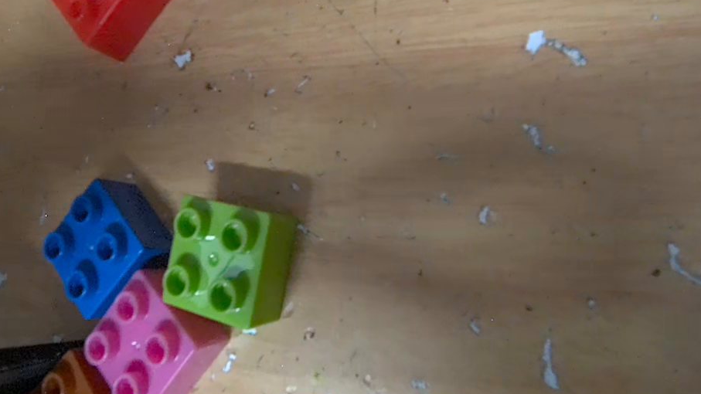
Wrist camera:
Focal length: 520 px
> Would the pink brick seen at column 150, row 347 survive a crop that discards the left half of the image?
No.
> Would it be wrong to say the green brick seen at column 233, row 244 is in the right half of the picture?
Yes.
